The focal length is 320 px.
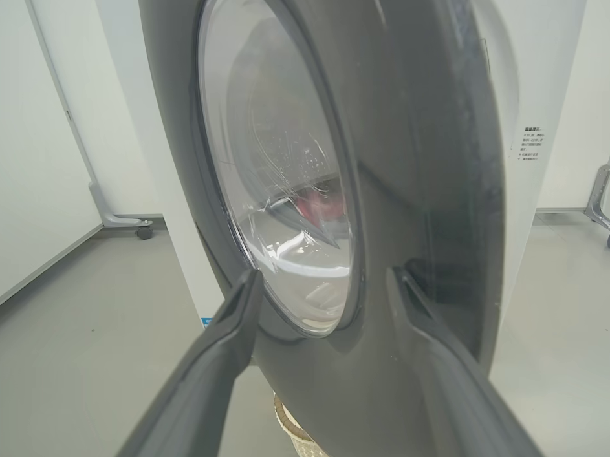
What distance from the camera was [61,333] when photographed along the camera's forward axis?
31.08 inches

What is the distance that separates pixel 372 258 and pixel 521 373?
66.2 cm

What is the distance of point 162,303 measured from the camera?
87.7 centimetres

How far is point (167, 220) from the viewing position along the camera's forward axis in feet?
1.678

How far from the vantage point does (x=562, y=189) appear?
3.352 feet

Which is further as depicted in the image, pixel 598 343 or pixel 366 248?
pixel 598 343

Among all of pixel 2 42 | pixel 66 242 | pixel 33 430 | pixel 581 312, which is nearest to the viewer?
pixel 33 430

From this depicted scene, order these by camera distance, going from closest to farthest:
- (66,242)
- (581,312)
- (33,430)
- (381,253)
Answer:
(381,253)
(33,430)
(581,312)
(66,242)

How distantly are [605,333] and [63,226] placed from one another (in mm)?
1519

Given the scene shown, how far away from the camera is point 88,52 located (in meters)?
0.973

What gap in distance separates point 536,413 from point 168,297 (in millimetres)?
885

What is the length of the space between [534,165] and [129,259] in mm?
1161

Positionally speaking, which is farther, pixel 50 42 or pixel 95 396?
pixel 50 42

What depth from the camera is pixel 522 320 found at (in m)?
0.704

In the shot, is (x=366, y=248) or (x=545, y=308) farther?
(x=545, y=308)

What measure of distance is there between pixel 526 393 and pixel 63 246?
1.308 metres

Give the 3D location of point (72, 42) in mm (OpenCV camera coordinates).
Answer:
(-690, -552, 963)

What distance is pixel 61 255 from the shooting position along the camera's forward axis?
1055mm

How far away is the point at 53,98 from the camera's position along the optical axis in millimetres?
1001

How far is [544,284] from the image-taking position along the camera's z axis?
2.683ft

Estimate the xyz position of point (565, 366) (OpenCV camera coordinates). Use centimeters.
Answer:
(52.1, 27.6, 58.4)

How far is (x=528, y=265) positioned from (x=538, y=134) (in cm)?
65.5

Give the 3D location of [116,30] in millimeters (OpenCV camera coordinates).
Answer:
(-233, -246, 405)
